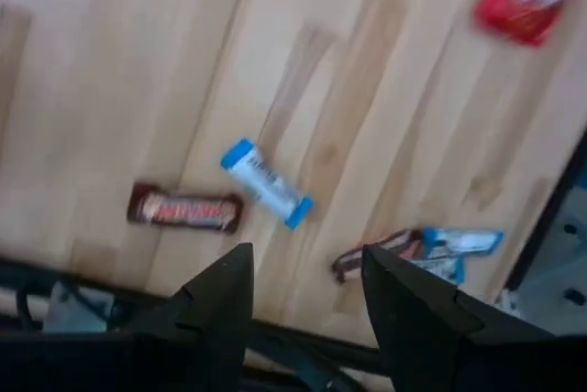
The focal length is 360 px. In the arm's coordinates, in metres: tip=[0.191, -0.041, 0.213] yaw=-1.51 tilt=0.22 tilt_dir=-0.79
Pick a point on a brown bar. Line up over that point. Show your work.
Brown bar: pixel (186, 209)
Going straight down, the gripper lands at: (249, 172)
Gap right in the image ≈ -0.055 m
Gap up in the image ≈ -0.031 m
Image right, in the arm's axes = (cos(yaw), sin(yaw)) = (cos(-1.51), sin(-1.51)) = (0.061, -0.998)
Image up, in the arm's axes = (-sin(yaw), cos(yaw)) = (0.998, 0.061)
Move = gap right × image right + gap up × image up = -0.055 × (0.061, -0.998) + (-0.031) × (0.998, 0.061) = (-0.034, 0.053) m
Goal = tip + move = (0.191, -0.041) + (-0.034, 0.053) = (0.157, 0.012) m
Distance to move = √((-0.034)² + 0.053²) = 0.063 m
Lined up to begin with (within 0.02 m)? 0.063 ≥ 0.02, so no
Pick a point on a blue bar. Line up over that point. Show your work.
Blue bar: pixel (265, 185)
Going straight down, the gripper lands at: (249, 172)
Gap right in the image ≈ 0.012 m
Gap up in the image ≈ -0.012 m
Image right, in the arm's axes = (cos(yaw), sin(yaw)) = (cos(-1.51), sin(-1.51)) = (0.061, -0.998)
Image up, in the arm's axes = (-sin(yaw), cos(yaw)) = (0.998, 0.061)
Move = gap right × image right + gap up × image up = 0.012 × (0.061, -0.998) + (-0.012) × (0.998, 0.061) = (-0.011, -0.013) m
Goal = tip + move = (0.191, -0.041) + (-0.011, -0.013) = (0.180, -0.054) m
Distance to move = √((-0.011)² + (-0.013)²) = 0.017 m
Lined up to begin with (within 0.02 m)? 0.017 < 0.02, so yes
